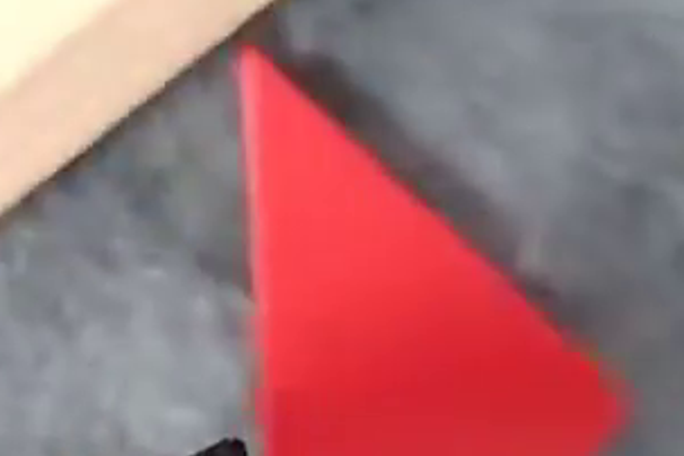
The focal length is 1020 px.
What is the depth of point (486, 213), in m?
0.133
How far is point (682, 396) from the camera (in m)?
0.142
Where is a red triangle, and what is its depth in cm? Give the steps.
Pixel: (427, 411)
Edges: (260, 397), (602, 374)
Size in pixels = √((602 - 260)² + (397 - 374)²) = 343 px
True size ≈ 4.6 cm
Depth = focal length · true size / size in pixels = 1020 · 4.6 / 343 = 13.7 cm
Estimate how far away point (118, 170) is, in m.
0.130
